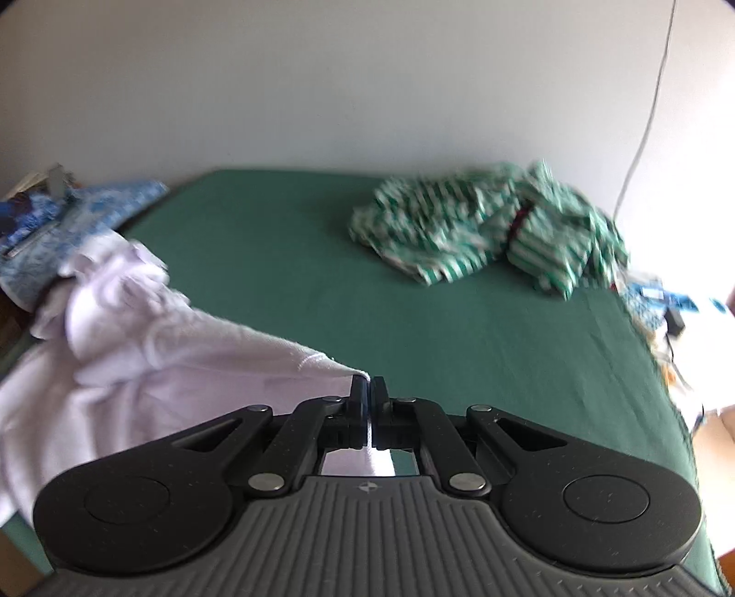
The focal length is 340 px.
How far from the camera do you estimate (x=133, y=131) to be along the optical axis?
2.269 ft

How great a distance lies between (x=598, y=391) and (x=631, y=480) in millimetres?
274

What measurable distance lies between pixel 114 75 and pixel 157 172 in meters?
0.34

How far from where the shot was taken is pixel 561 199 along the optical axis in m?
0.42

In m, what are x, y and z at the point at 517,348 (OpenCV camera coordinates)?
(0.148, 0.045, 0.302)

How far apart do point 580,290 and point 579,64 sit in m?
0.51

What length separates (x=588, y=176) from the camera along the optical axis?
1.995ft

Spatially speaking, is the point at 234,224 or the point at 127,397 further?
the point at 234,224

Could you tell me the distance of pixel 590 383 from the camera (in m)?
0.26

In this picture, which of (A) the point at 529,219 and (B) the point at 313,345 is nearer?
(B) the point at 313,345

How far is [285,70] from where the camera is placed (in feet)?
1.96

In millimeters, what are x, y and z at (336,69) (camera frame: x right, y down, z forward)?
(-54, -479, 587)

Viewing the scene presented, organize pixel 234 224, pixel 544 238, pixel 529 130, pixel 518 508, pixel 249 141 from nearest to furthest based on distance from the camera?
pixel 518 508 → pixel 544 238 → pixel 234 224 → pixel 529 130 → pixel 249 141

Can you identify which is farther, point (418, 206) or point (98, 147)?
point (98, 147)

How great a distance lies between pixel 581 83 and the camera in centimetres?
49.4

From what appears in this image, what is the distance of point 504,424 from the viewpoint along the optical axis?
80 millimetres

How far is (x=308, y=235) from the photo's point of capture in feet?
1.53

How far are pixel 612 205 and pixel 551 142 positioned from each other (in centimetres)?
22.1

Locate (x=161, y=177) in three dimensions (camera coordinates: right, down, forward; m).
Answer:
(-0.546, -0.336, 0.771)

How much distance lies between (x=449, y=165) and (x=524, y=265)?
35.7 cm

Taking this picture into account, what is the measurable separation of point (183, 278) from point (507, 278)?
0.40m

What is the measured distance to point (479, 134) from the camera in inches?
24.47

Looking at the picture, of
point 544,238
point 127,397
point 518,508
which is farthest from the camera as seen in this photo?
point 544,238
